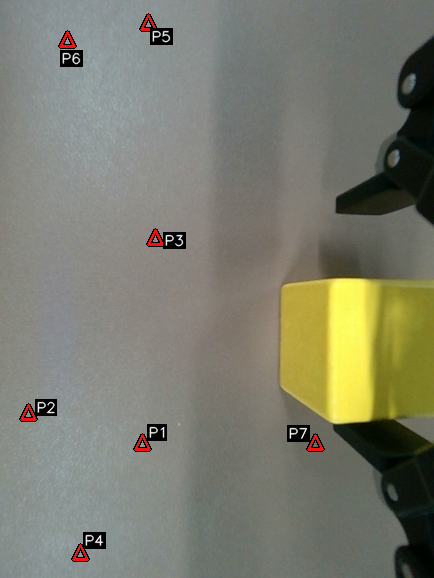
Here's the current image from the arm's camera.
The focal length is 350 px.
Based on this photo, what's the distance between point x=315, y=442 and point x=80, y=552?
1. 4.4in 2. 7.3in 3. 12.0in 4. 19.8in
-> 1.
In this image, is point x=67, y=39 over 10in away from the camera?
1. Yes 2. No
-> 2.
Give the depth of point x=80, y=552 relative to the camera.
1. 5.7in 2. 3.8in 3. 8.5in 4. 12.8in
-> 1.
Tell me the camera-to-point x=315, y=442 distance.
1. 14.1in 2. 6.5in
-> 2.
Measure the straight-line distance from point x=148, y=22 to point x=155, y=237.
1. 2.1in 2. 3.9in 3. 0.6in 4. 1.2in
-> 2.
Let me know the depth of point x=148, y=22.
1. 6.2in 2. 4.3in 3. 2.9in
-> 1.
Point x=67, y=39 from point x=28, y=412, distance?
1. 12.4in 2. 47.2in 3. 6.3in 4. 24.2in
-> 3.
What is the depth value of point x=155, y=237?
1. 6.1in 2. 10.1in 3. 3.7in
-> 1.
